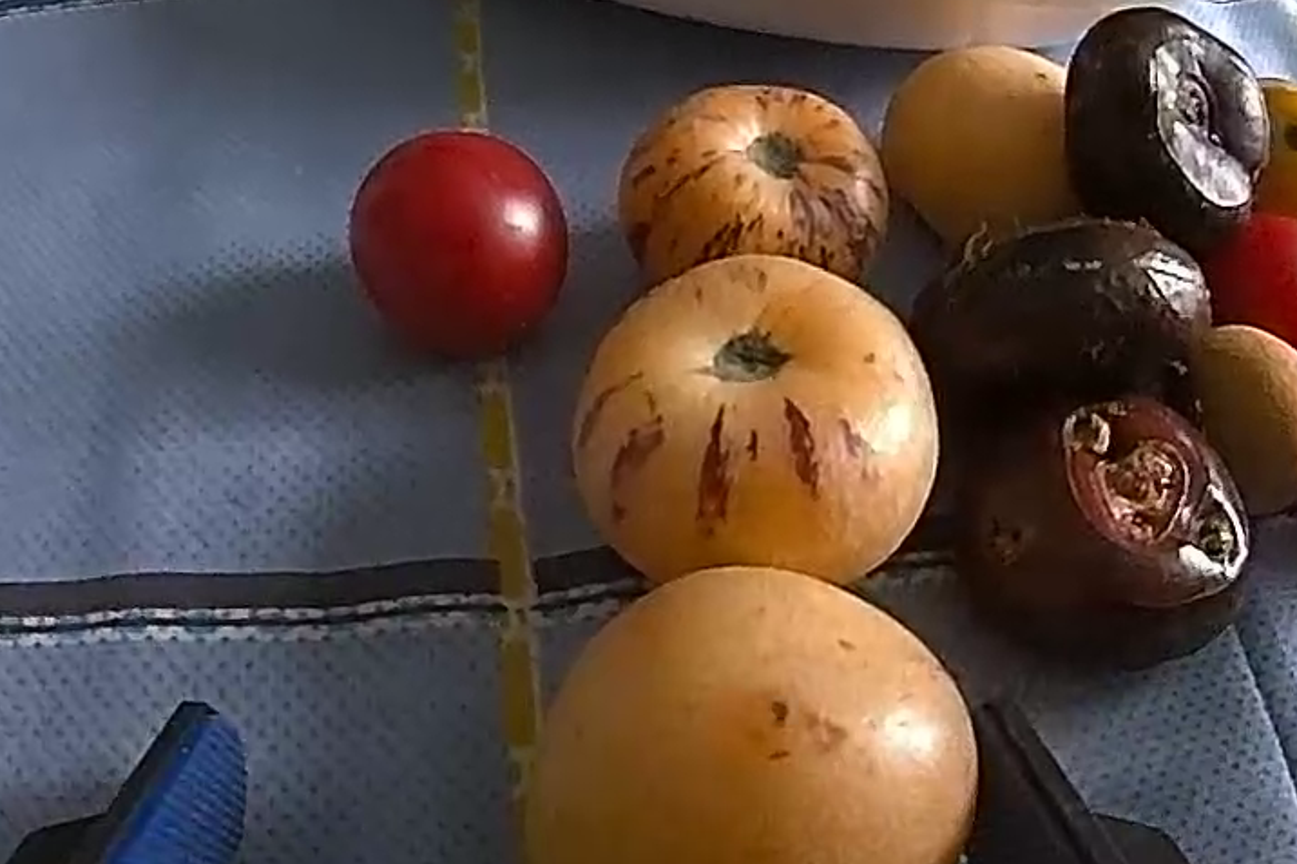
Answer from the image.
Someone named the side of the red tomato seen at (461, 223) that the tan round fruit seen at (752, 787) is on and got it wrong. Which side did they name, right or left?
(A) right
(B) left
(B)
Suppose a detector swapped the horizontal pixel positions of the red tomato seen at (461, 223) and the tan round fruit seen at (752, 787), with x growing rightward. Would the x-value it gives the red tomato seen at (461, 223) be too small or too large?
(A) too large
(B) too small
(A)
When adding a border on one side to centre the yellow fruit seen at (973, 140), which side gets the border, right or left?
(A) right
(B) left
(A)
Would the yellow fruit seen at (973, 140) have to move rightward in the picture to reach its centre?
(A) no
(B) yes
(A)
